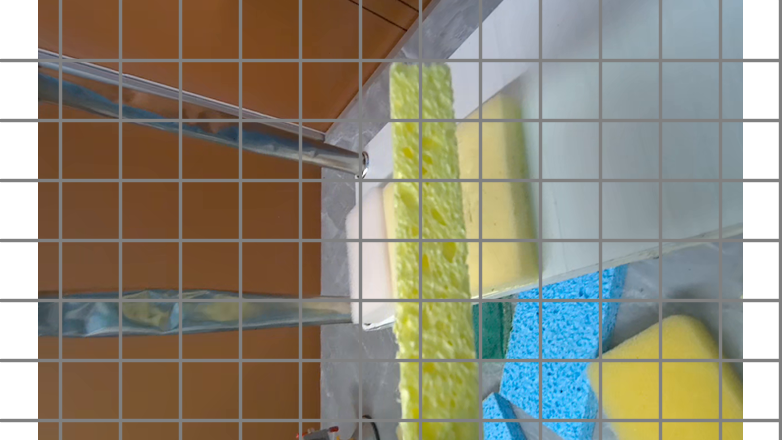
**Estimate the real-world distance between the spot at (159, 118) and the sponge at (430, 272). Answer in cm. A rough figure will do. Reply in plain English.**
Between the spot at (159, 118) and the sponge at (430, 272), the distance is 36 centimeters.

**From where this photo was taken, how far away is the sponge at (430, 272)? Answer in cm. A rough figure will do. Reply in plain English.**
The depth of the sponge at (430, 272) is 9 centimeters.

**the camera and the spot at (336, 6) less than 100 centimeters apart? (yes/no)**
Yes

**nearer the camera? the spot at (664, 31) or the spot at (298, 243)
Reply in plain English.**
Between the spot at (664, 31) and the spot at (298, 243), the one closer to the camera is the spot at (664, 31).

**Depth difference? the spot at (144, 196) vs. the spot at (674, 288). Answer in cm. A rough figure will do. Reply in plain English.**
The front-to-back separation from the spot at (674, 288) back to the spot at (144, 196) is 48 centimeters.

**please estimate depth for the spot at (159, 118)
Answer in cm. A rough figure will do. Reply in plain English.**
Relative to the camera, the spot at (159, 118) sits at a depth of 37 centimeters.

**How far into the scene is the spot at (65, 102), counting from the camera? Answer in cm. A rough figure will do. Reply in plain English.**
From the viewpoint of this photo, the spot at (65, 102) is 34 centimeters away.

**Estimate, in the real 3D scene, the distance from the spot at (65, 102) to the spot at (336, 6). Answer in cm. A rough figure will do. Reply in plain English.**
A straight line from the spot at (65, 102) to the spot at (336, 6) would be 34 centimeters long.

